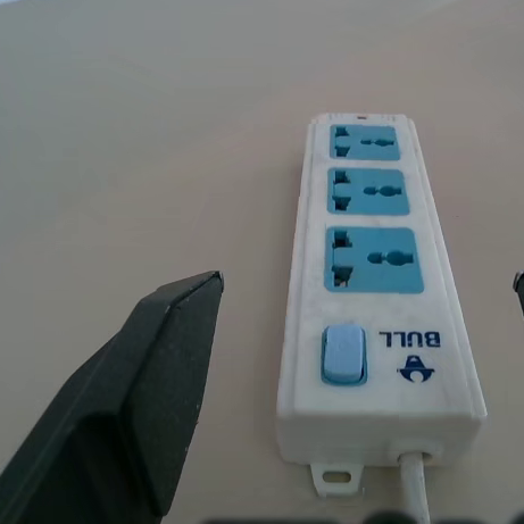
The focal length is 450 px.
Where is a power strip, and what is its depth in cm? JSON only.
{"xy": [380, 387], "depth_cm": 11.9}
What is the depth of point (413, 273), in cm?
15.1
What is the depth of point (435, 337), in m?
0.131
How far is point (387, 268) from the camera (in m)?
0.153
